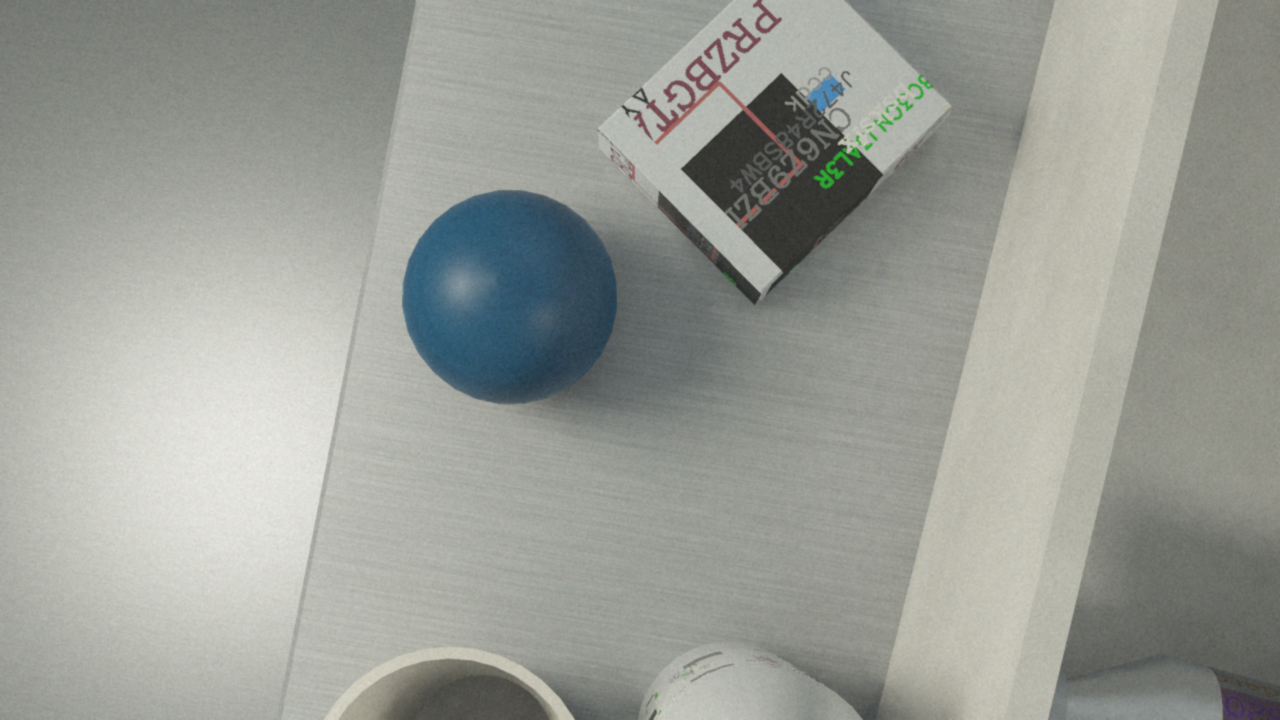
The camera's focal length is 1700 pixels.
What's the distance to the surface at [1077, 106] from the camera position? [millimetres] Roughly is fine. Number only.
487
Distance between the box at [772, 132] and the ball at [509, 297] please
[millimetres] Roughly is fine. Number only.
107
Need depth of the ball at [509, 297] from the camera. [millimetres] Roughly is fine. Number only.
496
